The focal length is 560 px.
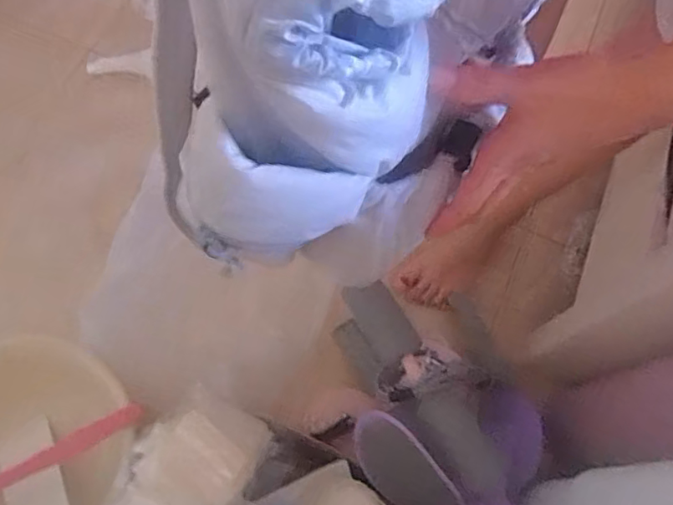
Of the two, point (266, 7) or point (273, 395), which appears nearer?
point (266, 7)

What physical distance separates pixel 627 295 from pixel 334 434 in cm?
36.4

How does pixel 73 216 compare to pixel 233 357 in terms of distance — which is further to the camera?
pixel 73 216

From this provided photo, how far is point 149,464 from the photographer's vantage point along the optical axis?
1.562 ft

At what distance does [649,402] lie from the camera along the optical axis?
56.2 centimetres

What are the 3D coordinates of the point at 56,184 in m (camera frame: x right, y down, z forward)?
(-0.448, -0.108, 0.868)

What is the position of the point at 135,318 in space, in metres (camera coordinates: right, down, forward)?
(-0.277, 0.091, 0.741)

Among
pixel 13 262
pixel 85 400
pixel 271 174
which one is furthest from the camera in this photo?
pixel 13 262

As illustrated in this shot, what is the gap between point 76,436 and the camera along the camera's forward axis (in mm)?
606

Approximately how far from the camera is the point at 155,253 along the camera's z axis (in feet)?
2.57

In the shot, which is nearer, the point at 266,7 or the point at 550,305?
the point at 266,7

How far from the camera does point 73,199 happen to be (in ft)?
2.82

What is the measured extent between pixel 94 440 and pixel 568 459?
0.55 m

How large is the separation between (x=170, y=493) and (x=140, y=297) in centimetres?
34.7

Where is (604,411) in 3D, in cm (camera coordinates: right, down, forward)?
(28.7, 17.4, 61.9)

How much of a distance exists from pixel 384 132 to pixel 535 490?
20.11 inches

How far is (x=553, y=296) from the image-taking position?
829 millimetres

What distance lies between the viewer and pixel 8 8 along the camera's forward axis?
1005 mm

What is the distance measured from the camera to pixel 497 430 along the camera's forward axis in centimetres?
68.9

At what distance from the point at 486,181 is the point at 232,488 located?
339 millimetres

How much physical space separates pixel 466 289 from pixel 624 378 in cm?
26.0

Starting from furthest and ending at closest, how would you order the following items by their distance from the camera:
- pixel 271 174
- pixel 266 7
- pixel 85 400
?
pixel 85 400 > pixel 271 174 > pixel 266 7

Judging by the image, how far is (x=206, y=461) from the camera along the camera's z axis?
1.555 feet
